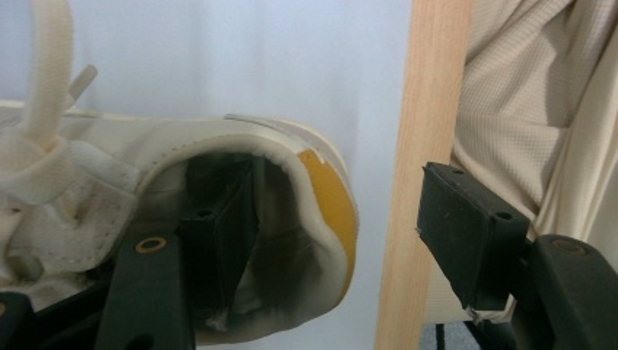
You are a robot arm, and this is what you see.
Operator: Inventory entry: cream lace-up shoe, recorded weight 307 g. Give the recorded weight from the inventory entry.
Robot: The recorded weight is 307 g.
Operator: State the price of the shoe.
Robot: I can't tell the shoe's price from the photo.
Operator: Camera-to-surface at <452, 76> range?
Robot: about 16 centimetres
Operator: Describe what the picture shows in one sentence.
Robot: A cream lace-up shoe with a yellow heel patch lies on a pale surface beside a wooden strip and cream fabric, with one black gripper jaw inside the shoe's opening and the other to the right.
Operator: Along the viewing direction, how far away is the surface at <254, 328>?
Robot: about 10 centimetres
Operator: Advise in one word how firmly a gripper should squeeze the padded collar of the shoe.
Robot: Gently
